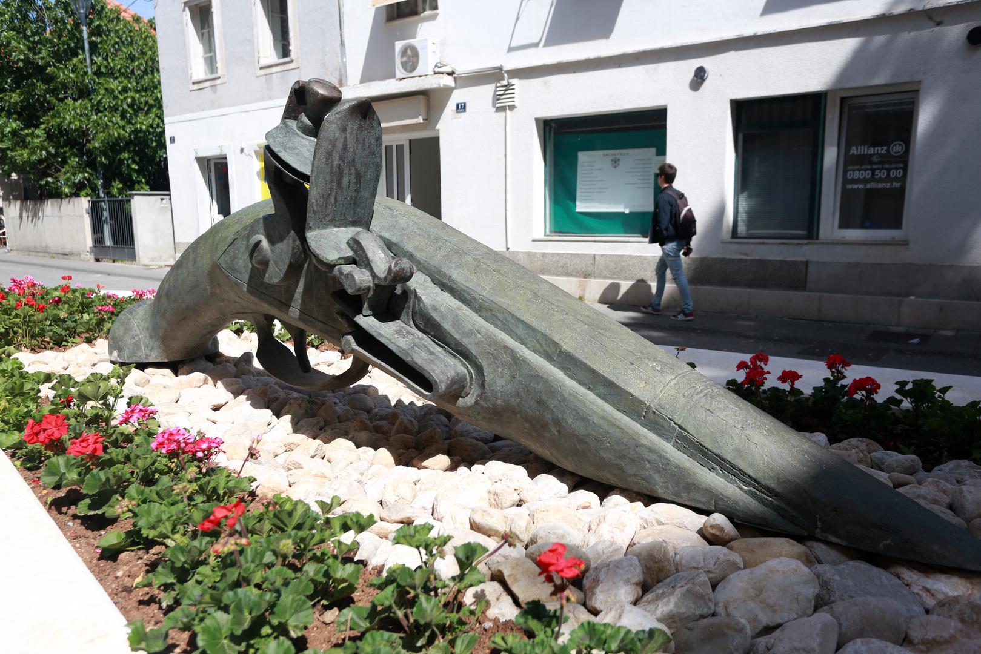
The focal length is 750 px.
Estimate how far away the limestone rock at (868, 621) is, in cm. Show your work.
Edge pixels: (817, 611), (903, 607)
True span ≈ 21.4 cm
Span in pixels = √((903 − 817)² + (611 − 607)²) = 86 px
Depth = focal length × true span / span in pixels = 750 × 21.4 / 86 = 186.6 cm
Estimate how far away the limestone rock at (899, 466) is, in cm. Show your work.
Edge pixels: (882, 465), (922, 469)
True span ≈ 15.0 cm
Span in pixels = √((922 − 882)² + (469 − 465)²) = 40 px
Depth = focal length × true span / span in pixels = 750 × 15.0 / 40 = 281.2 cm
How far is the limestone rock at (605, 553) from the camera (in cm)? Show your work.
Edge pixels: (588, 557), (623, 545)
True span ≈ 10.8 cm
Span in pixels = √((623 − 588)² + (557 − 545)²) = 37 px
Depth = focal length × true span / span in pixels = 750 × 10.8 / 37 = 218.9 cm
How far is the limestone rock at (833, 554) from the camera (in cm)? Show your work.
Edge pixels: (804, 546), (863, 556)
True span ≈ 17.2 cm
Span in pixels = √((863 − 804)² + (556 − 546)²) = 60 px
Depth = focal length × true span / span in pixels = 750 × 17.2 / 60 = 215.0 cm
